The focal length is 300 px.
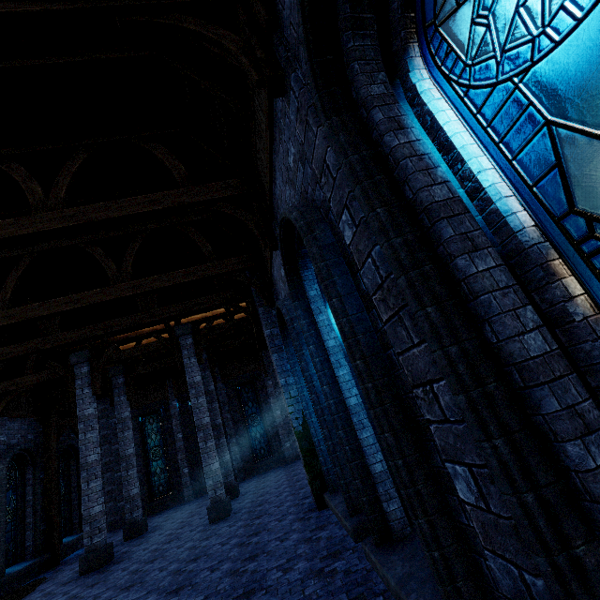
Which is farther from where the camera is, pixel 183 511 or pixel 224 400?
pixel 224 400

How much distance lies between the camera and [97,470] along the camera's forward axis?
34.9ft

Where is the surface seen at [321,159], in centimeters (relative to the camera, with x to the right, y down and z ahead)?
(19, -124, 265)

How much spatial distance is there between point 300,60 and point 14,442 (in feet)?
55.2

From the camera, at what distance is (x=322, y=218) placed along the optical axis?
316cm

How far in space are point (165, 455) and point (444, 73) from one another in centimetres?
2144

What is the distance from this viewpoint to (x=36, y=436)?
1327cm

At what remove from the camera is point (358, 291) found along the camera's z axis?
9.11 feet

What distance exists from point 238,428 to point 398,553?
56.2ft

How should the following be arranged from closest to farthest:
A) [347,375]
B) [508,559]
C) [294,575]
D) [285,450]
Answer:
[508,559]
[347,375]
[294,575]
[285,450]

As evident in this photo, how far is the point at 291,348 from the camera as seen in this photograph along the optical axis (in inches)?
290

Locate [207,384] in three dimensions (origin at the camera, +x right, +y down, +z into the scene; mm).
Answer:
(-4571, 4200, 14852)

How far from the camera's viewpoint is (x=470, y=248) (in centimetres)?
141

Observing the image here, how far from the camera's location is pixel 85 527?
9.84m

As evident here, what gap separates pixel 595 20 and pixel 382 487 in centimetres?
417

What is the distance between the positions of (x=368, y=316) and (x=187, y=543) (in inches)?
397

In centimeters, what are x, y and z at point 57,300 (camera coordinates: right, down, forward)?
(-636, 1, 787)

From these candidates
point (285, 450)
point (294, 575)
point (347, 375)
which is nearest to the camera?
point (347, 375)

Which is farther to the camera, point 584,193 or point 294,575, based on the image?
point 294,575

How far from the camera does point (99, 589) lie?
754 cm

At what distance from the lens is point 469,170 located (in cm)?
163

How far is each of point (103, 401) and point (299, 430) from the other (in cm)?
1606
